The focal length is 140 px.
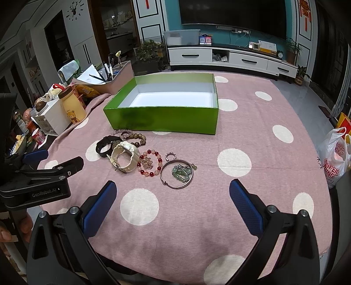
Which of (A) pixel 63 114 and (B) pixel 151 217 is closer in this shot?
(B) pixel 151 217

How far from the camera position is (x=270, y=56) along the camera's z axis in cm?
123.4

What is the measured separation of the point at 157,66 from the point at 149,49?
1.241ft

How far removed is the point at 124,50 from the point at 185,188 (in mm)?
3842

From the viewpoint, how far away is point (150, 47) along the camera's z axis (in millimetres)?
1619

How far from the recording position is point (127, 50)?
2923 millimetres

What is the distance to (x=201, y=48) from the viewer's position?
1456mm

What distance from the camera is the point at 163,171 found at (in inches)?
9.99

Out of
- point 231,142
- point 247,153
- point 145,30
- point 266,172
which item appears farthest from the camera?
point 145,30

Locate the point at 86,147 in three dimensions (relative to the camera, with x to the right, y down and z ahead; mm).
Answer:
(-243, 14, 324)

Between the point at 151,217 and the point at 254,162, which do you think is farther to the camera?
the point at 254,162

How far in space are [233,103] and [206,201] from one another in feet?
0.99

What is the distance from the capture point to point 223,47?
1.38 m

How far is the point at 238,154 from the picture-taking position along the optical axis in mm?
257

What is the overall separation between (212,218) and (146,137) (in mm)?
227

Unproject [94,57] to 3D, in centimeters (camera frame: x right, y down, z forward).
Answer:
(-159.5, -171.4, 200.4)

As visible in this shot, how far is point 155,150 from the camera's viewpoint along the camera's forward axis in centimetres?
29.2
